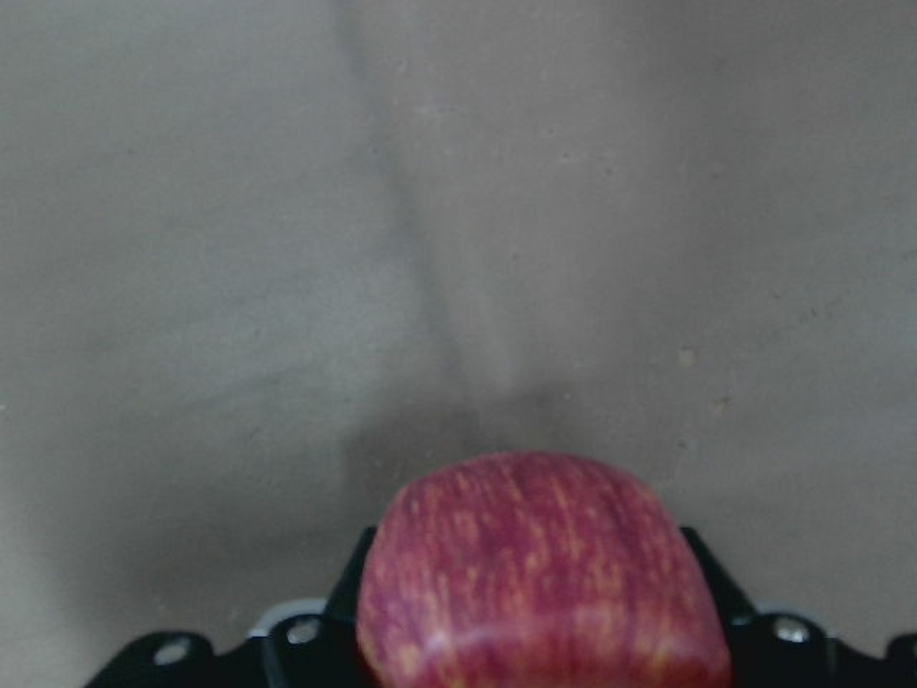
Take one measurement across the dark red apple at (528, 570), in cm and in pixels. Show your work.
Real span ~ 5.5 cm
Edges: (364, 570), (699, 570)
Span in pixels = 699 - 364 = 335 px
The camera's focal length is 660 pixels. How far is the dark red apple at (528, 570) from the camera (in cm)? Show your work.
Depth = focal length * real span / span in pixels = 660 * 5.5 / 335 = 10.8 cm
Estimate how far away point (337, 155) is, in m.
0.14
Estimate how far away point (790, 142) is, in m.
0.14
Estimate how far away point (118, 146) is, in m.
0.14
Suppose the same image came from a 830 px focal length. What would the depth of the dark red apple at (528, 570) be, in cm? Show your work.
Depth = focal length * real span / span in pixels = 830 * 5.5 / 335 = 13.6 cm
